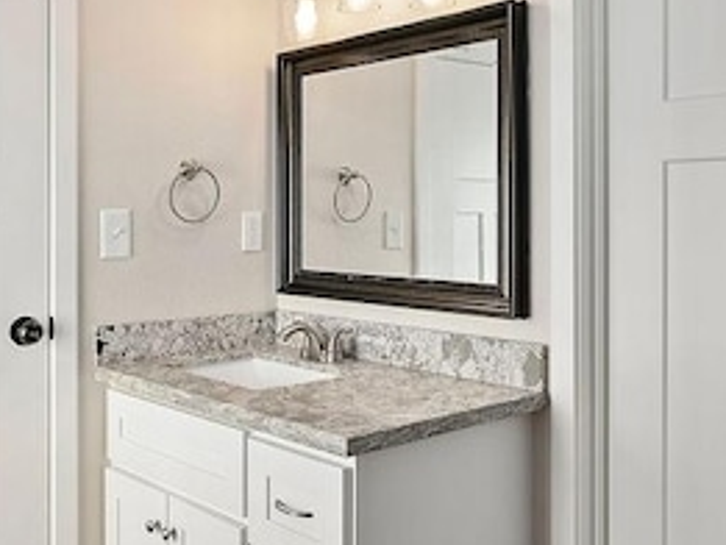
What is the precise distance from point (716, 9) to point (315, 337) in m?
1.36

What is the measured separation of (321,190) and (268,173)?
0.89 ft

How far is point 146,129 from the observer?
2.68 m

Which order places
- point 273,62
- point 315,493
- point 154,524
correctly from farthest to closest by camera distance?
1. point 273,62
2. point 154,524
3. point 315,493

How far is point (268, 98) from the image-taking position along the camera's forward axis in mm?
2892

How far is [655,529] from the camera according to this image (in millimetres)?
2045

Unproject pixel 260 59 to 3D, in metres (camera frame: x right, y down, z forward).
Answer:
(-0.33, -0.67, 2.88)

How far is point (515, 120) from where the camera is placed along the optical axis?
7.05 ft

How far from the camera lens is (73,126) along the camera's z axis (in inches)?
99.7

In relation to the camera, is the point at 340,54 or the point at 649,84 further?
the point at 340,54

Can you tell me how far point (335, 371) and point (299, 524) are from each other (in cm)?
61

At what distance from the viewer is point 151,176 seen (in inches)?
106

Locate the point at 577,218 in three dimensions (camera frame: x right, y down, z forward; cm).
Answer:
(47, -12, 205)

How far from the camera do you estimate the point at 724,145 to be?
1874mm

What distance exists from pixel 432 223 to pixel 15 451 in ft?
4.17

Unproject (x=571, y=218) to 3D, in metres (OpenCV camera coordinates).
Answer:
(0.46, -0.12, 2.05)

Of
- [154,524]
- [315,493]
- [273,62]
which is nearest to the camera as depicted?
[315,493]

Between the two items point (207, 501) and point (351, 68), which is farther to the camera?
point (351, 68)

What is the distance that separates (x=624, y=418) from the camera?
209 centimetres

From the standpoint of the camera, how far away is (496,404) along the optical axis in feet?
6.66

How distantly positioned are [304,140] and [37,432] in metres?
1.12

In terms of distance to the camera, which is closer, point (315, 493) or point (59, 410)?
point (315, 493)

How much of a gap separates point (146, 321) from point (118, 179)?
421 millimetres
